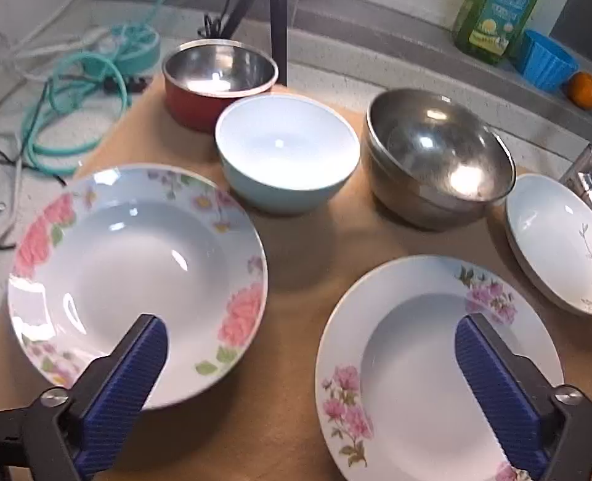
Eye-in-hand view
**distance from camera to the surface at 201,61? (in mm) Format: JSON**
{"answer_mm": 345}

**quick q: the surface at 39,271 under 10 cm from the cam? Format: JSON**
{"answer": false}

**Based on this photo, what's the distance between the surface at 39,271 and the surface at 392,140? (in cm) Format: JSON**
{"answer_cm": 30.7}

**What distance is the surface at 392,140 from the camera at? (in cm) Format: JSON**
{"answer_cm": 32.6}

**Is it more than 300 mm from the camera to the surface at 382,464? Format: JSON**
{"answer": false}

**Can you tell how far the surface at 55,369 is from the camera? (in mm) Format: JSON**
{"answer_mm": 180}

